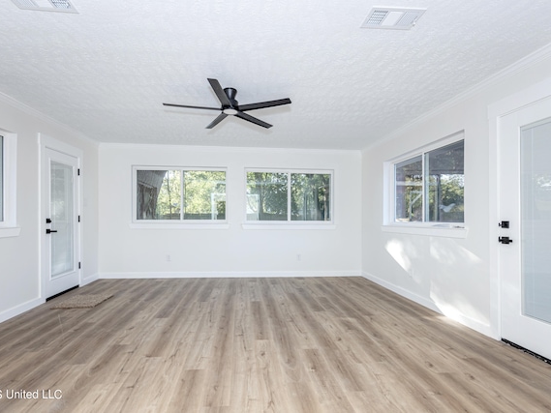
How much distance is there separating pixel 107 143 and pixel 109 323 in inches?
140

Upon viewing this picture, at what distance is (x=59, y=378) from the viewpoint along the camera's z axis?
2227mm

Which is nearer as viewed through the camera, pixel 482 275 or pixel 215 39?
pixel 215 39

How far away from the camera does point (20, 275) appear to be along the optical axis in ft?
12.4

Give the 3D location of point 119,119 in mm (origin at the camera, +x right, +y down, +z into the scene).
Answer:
(-2095, -1175, 4268)

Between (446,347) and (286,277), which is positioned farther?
(286,277)

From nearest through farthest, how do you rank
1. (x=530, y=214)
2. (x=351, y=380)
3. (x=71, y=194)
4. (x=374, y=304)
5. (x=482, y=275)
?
(x=351, y=380)
(x=530, y=214)
(x=482, y=275)
(x=374, y=304)
(x=71, y=194)

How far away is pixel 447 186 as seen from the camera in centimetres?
369

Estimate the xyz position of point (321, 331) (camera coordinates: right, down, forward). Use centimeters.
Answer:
(47, 124, 306)

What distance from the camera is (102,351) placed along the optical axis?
266 cm

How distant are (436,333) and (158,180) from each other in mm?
5081

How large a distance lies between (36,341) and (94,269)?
288cm

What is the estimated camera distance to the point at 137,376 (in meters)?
2.22

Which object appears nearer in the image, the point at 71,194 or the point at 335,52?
the point at 335,52

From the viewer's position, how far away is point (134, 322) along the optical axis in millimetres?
3364

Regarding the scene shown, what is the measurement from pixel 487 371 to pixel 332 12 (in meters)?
2.75

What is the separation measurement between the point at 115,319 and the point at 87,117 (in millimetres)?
2635

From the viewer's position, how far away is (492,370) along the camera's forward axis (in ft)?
7.29

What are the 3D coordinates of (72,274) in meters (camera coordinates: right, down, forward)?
(-3.11, 1.04, 4.88)

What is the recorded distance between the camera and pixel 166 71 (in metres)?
2.83

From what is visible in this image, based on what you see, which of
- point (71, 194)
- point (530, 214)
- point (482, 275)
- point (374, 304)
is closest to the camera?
point (530, 214)

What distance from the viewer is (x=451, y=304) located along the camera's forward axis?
3.39 m

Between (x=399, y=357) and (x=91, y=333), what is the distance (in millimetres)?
2843
